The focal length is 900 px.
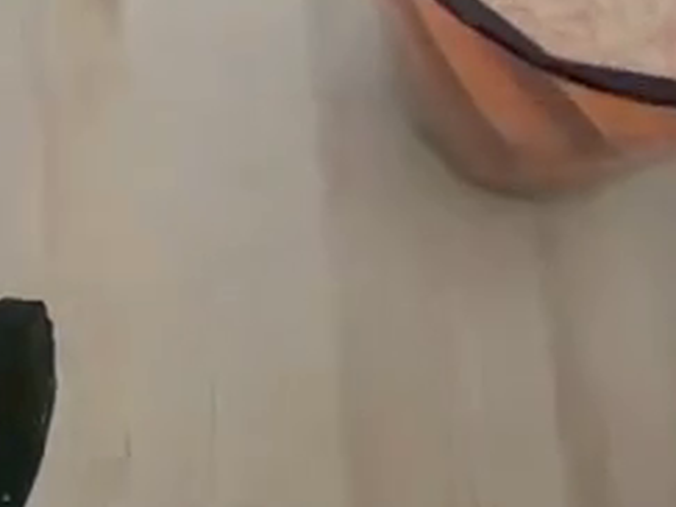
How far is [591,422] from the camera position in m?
0.200

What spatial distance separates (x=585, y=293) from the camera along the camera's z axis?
0.203m

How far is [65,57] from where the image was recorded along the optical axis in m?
0.211

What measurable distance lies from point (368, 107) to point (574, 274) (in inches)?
2.35

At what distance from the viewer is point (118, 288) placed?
0.204m

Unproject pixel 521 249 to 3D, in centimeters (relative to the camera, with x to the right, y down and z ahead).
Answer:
(4.1, -0.1, 20.4)

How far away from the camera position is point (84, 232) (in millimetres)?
206

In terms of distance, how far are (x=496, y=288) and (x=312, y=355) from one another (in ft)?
0.142

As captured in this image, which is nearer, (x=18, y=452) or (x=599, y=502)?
(x=18, y=452)

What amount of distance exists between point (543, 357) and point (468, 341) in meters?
0.017

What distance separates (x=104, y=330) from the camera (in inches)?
8.01

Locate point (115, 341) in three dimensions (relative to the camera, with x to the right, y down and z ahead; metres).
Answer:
(-0.050, 0.019, 0.203)

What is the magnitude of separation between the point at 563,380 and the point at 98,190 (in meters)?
0.113

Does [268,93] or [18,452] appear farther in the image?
[268,93]

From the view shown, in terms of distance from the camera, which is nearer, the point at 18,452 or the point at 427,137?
the point at 18,452

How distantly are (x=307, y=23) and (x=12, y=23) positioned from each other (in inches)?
2.84

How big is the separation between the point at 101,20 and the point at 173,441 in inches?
3.93

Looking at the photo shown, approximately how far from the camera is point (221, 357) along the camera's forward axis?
0.202m

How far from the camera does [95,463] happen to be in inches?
7.89

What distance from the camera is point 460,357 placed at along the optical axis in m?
0.202

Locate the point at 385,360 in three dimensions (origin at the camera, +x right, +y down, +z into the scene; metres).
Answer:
(0.010, 0.023, 0.202)
